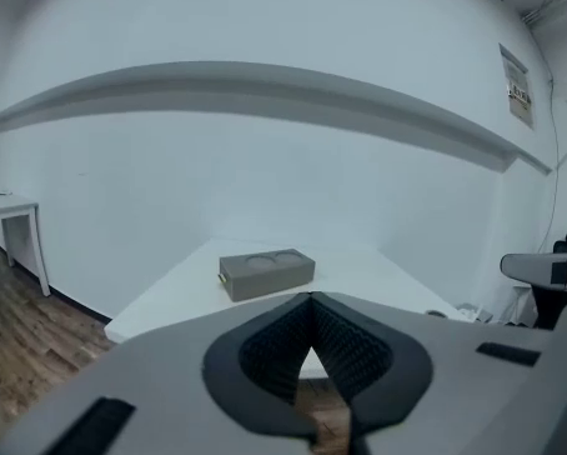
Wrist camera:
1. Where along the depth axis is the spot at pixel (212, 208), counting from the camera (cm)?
~84.8 centimetres
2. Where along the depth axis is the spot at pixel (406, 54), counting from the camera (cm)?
~51.4 centimetres
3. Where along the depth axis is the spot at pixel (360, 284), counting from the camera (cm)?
~56.8 centimetres
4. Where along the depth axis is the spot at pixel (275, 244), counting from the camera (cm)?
~88.1 centimetres
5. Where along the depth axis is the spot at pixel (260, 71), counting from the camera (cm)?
~62.1 centimetres
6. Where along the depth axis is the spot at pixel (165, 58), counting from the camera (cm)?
~54.8 centimetres
